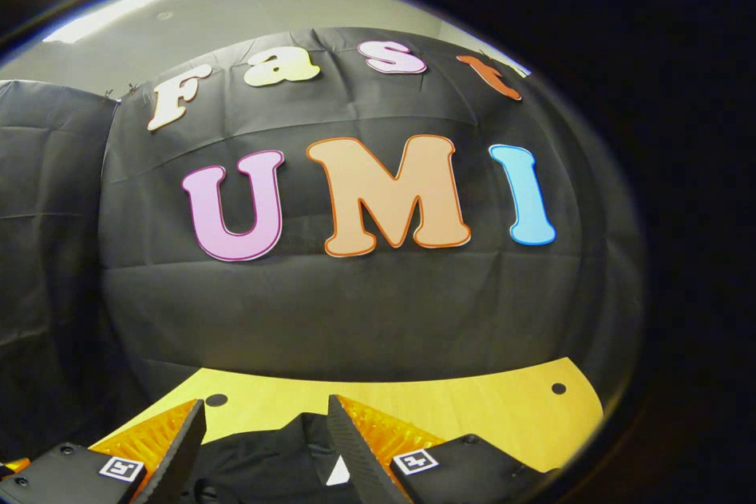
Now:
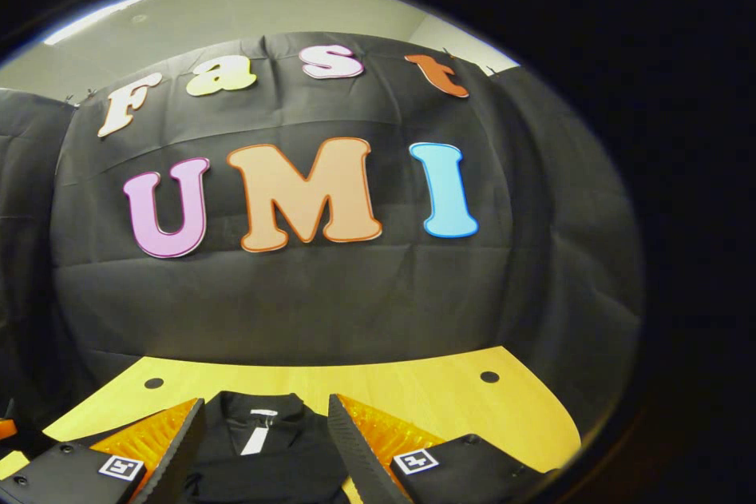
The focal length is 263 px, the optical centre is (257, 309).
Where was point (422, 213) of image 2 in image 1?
[507, 218]
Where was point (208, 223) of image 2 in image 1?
[284, 223]
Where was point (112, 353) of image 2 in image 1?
[167, 363]
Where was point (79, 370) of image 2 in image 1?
[128, 381]
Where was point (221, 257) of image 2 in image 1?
[297, 262]
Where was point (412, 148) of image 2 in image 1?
[491, 149]
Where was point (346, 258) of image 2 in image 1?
[434, 265]
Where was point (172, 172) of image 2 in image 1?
[241, 165]
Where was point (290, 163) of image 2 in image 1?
[376, 159]
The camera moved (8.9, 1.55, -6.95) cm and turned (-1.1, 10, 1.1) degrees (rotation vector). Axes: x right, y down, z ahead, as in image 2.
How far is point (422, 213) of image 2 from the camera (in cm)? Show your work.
Same point in image 1: (507, 218)
Lens distortion: too large to triangulate
Depth by eye ≈ 52.4 cm
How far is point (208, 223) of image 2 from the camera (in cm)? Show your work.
Same point in image 1: (284, 223)
Lens distortion: too large to triangulate
Depth by eye ≈ 65.9 cm
